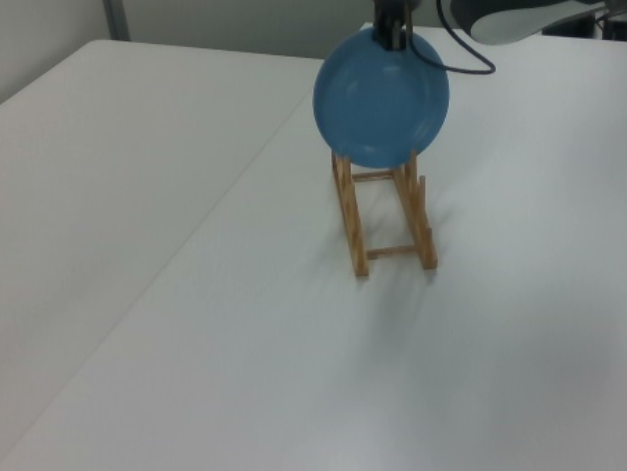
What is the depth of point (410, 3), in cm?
102.7
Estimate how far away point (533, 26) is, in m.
0.875
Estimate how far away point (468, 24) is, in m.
0.886
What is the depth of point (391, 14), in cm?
105.3
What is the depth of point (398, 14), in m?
1.050
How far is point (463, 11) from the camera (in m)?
0.880
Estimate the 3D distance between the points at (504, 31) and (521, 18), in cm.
2.2
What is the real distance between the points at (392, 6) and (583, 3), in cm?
26.1
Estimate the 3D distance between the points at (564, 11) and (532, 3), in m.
0.036
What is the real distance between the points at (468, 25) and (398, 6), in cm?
16.7
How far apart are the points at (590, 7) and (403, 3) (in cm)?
24.7
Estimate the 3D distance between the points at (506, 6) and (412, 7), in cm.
20.7
